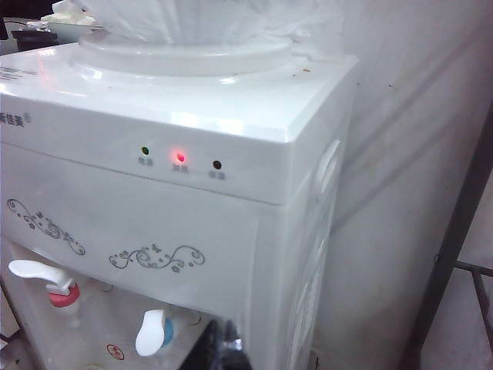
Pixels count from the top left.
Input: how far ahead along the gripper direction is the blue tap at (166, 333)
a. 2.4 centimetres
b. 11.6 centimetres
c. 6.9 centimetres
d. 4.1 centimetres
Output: b
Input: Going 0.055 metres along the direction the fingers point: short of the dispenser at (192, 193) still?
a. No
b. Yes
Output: b
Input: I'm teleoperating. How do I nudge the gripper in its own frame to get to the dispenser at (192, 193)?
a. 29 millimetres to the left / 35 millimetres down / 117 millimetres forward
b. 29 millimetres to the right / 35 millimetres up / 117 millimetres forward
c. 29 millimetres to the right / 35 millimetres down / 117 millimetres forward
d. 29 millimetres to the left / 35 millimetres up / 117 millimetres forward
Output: a
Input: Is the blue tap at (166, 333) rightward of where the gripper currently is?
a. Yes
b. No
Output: b
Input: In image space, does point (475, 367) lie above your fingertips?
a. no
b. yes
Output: a
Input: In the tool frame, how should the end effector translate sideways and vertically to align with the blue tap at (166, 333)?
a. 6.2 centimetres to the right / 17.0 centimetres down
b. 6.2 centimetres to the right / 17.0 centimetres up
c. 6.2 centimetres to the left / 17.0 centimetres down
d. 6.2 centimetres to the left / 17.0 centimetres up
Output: c
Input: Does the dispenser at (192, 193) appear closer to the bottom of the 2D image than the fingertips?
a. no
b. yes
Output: a
